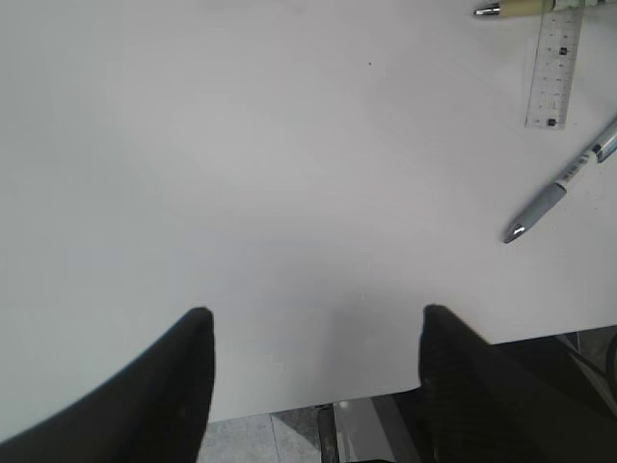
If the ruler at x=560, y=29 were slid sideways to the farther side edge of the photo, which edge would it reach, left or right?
Left
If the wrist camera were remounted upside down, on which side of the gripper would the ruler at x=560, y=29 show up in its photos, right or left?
Left
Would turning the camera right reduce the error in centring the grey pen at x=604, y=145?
Yes
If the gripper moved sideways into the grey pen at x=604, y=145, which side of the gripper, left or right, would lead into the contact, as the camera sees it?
Right
